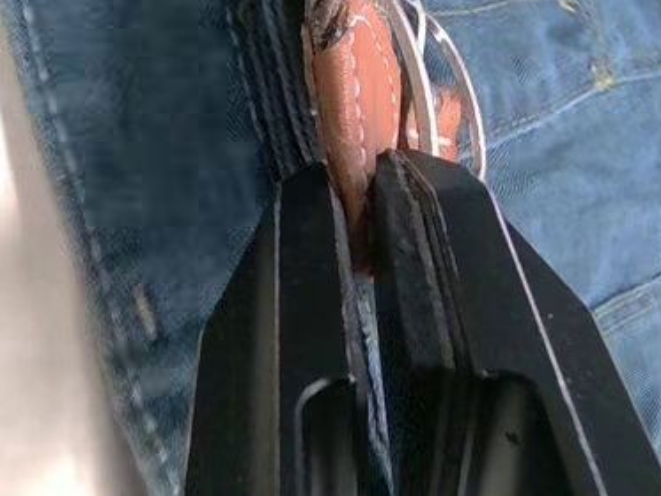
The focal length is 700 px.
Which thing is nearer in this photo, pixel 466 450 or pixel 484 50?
pixel 466 450

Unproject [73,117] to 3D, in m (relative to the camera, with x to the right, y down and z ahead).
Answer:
(-0.041, -0.021, 0.108)

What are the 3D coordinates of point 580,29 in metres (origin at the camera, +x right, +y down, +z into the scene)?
(0.090, -0.079, 0.243)

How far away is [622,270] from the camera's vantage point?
0.242m

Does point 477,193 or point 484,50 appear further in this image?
point 484,50

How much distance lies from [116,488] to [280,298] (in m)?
0.060

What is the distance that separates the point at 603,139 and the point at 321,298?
0.202 metres

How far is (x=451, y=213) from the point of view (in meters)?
0.077

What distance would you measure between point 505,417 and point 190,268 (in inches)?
2.66

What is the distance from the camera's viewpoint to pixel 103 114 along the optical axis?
4.34 inches

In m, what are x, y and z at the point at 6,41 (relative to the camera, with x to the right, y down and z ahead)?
(-0.051, -0.032, 0.104)

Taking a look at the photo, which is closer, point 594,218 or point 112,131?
point 112,131

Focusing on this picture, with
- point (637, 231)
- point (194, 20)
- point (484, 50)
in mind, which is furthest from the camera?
point (637, 231)

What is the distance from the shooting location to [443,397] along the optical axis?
0.064 metres

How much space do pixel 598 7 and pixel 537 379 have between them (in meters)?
0.240

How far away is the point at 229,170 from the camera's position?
0.402 feet

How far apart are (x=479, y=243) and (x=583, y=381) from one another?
0.058ft

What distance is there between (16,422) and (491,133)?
5.57 inches

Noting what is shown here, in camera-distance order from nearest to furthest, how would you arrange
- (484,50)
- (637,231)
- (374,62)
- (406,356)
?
(406,356)
(374,62)
(484,50)
(637,231)

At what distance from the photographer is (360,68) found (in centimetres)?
9.5

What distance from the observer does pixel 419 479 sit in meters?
0.071

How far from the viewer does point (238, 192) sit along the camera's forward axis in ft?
0.404

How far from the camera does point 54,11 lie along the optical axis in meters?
0.106
